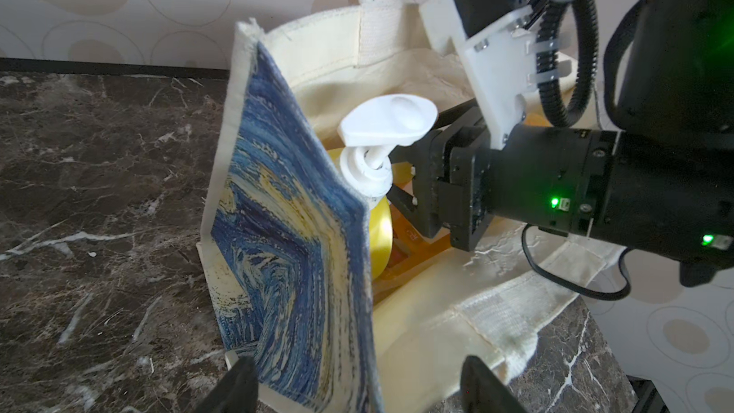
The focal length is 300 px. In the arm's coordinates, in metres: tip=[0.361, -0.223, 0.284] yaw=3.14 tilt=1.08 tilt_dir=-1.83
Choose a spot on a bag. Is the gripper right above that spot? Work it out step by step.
Bag: at (357, 366)
Going straight down, the gripper lands at: (350, 374)
Error right in the picture ≈ 0.003 m
Error up in the picture ≈ 0.002 m
Picture right, in the arm's axes = (cos(yaw), sin(yaw)) = (cos(3.14), sin(3.14)) = (-1.000, 0.002)
Picture up, in the arm's axes = (-sin(yaw), cos(yaw)) = (-0.002, -1.000)
Move = error right × picture right + error up × picture up = 0.003 × (-1.000, 0.002) + 0.002 × (-0.002, -1.000) = (-0.003, -0.002) m
New position = tip + move = (0.361, -0.223) + (-0.003, -0.002) = (0.358, -0.225) m
Distance to move = √((-0.003)² + (-0.002)²) = 0.004 m
Lined up (within 0.02 m)? 0.004 < 0.02, so yes
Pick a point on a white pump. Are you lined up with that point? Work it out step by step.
White pump: at (390, 120)
Going straight down, the gripper lands at: (350, 374)
Error right in the picture ≈ 0.008 m
Error up in the picture ≈ 0.091 m
Picture right, in the arm's axes = (cos(yaw), sin(yaw)) = (cos(3.14), sin(3.14)) = (-1.000, 0.002)
Picture up, in the arm's axes = (-sin(yaw), cos(yaw)) = (-0.002, -1.000)
Move = error right × picture right + error up × picture up = 0.008 × (-1.000, 0.002) + 0.091 × (-0.002, -1.000) = (-0.008, -0.091) m
New position = tip + move = (0.361, -0.223) + (-0.008, -0.091) = (0.353, -0.314) m
Distance to move = √((-0.008)² + (-0.091)²) = 0.091 m
Lined up (within 0.02 m)? 0.091 ≥ 0.02, so no
